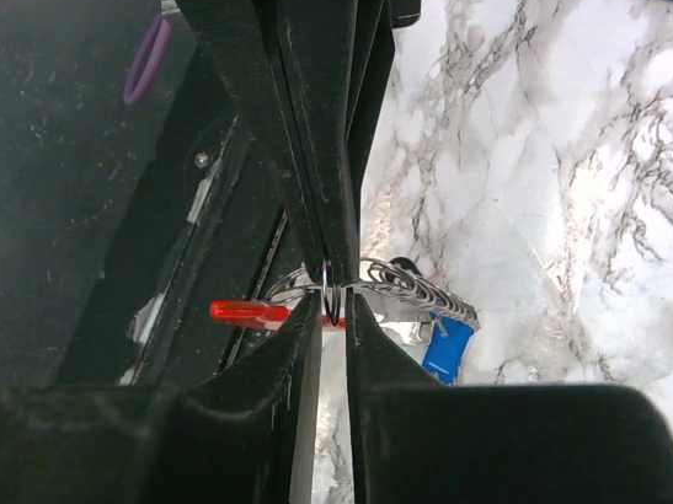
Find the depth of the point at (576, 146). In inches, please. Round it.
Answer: 12in
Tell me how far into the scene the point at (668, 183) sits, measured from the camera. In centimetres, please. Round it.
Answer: 29cm
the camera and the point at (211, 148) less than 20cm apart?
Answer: no
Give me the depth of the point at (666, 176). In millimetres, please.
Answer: 293mm
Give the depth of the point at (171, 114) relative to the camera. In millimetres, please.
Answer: 397mm
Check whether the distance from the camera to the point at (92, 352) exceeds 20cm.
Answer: yes
